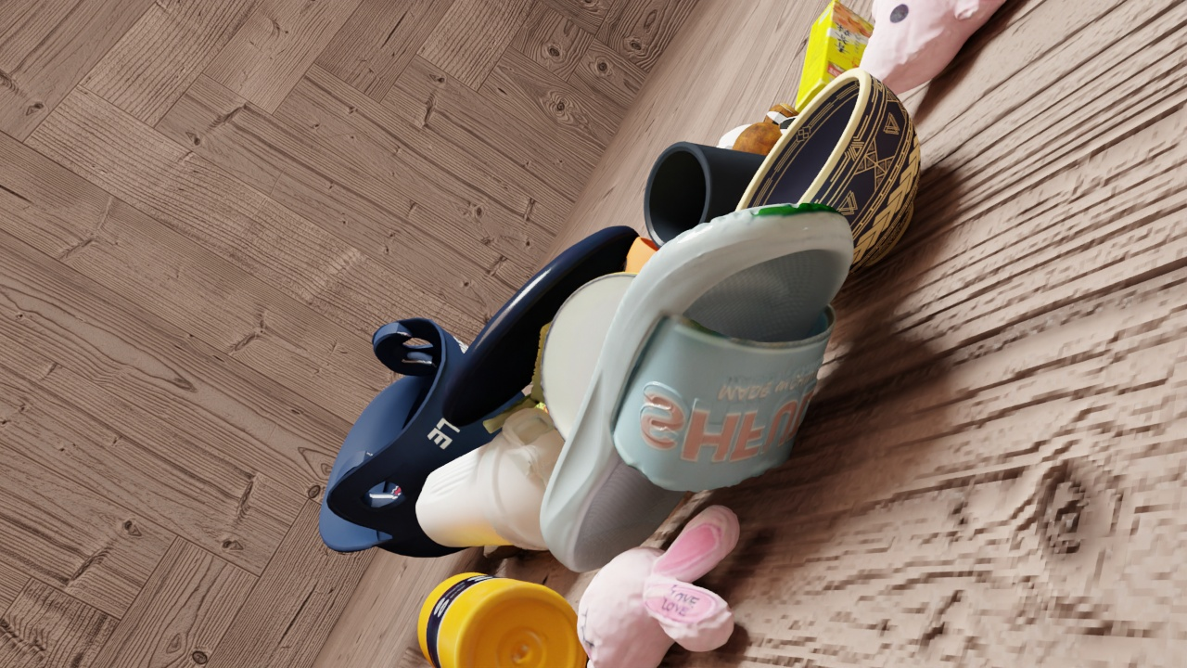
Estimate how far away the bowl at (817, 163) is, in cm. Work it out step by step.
Edge pixels: (859, 67), (777, 203)
True size across the view: about 7.9 cm
Size in pixels = sqrt((859 - 777)^2 + (203 - 67)^2) = 159 px
Focal length: about 850 px
Distance = focal length * true size / size in pixels = 850 * 7.9 / 159 = 42.2 cm
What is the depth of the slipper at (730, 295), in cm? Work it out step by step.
Edge pixels: (818, 204), (548, 550)
True size across the view: about 20.0 cm
Size in pixels = sqrt((818 - 548)^2 + (550 - 204)^2) = 439 px
Distance = focal length * true size / size in pixels = 850 * 20.0 / 439 = 38.7 cm
